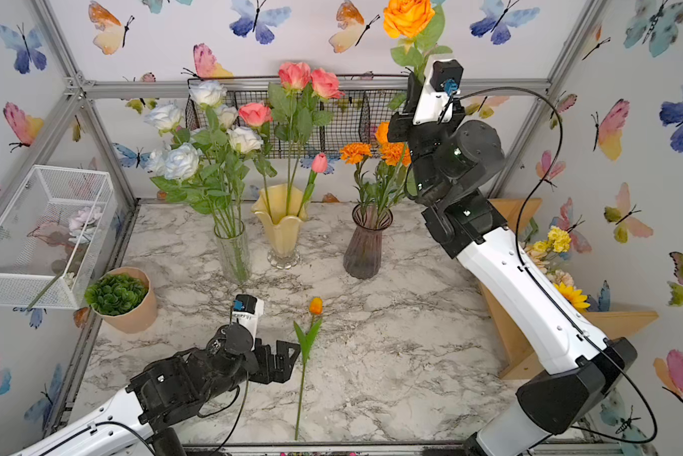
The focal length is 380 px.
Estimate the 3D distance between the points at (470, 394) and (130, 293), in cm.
81.4
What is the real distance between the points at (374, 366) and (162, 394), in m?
0.546
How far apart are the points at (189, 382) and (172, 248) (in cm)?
63.0
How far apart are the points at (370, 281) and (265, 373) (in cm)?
49.9
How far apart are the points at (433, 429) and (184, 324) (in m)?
0.628
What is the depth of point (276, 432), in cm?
80.6
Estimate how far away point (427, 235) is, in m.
1.149
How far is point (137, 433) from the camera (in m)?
0.475
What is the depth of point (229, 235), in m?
0.953
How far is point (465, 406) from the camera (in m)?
0.839
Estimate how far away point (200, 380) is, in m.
0.534
